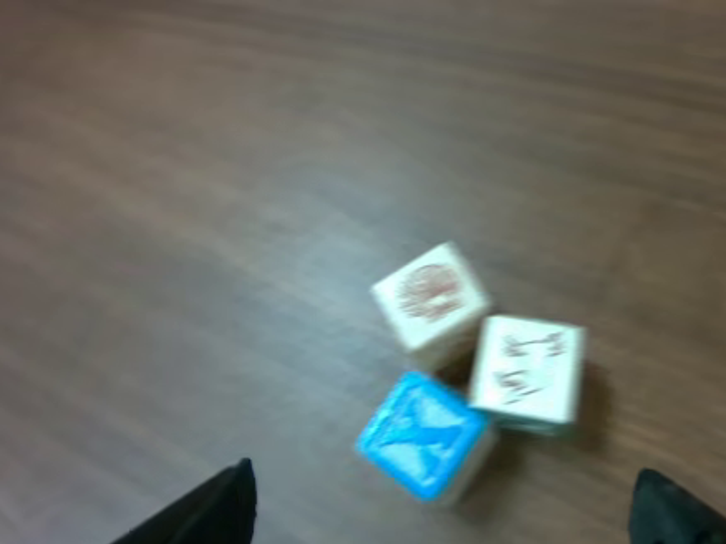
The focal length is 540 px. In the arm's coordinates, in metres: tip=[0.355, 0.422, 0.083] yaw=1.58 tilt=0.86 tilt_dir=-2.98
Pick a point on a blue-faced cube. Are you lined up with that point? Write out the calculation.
Blue-faced cube: at (426, 440)
Going straight down, the gripper lands at: (490, 513)
Offset right in the image ≈ -0.016 m
Offset up in the image ≈ 0.020 m
Image right, in the arm's axes = (cos(yaw), sin(yaw)) = (cos(1.58), sin(1.58)) = (-0.009, 1.000)
Image up, in the arm's axes = (-sin(yaw), cos(yaw)) = (-1.000, -0.009)
Move = offset right × image right + offset up × image up = -0.016 × (-0.009, 1.000) + 0.020 × (-1.000, -0.009) = (-0.020, -0.016) m
Goal = tip + move = (0.355, 0.422) + (-0.020, -0.016) = (0.335, 0.406) m
Distance to move = √((-0.020)² + (-0.016)²) = 0.026 m
Lined up (within 0.02 m)? 0.026 ≥ 0.02, so no
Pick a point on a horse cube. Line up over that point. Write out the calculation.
Horse cube: at (531, 354)
Going straight down, the gripper lands at: (490, 513)
Offset right in the image ≈ 0.016 m
Offset up in the image ≈ 0.045 m
Image right, in the arm's axes = (cos(yaw), sin(yaw)) = (cos(1.58), sin(1.58)) = (-0.009, 1.000)
Image up, in the arm's axes = (-sin(yaw), cos(yaw)) = (-1.000, -0.009)
Move = offset right × image right + offset up × image up = 0.016 × (-0.009, 1.000) + 0.045 × (-1.000, -0.009) = (-0.045, 0.016) m
Goal = tip + move = (0.355, 0.422) + (-0.045, 0.016) = (0.310, 0.438) m
Distance to move = √((-0.045)² + 0.016²) = 0.048 m
Lined up before the move (within 0.02 m)? 0.048 ≥ 0.02, so no
